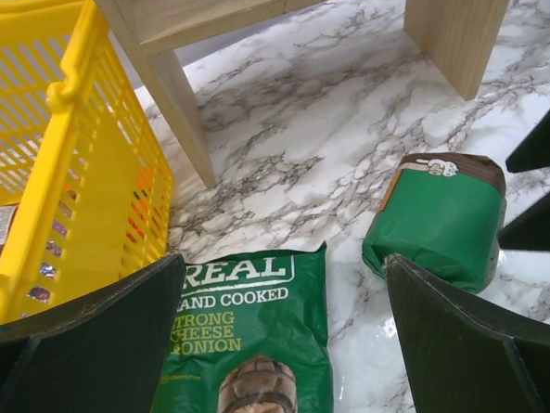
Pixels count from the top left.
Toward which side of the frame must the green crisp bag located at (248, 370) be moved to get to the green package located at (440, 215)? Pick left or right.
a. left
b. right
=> b
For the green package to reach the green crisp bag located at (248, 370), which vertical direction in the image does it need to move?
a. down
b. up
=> a
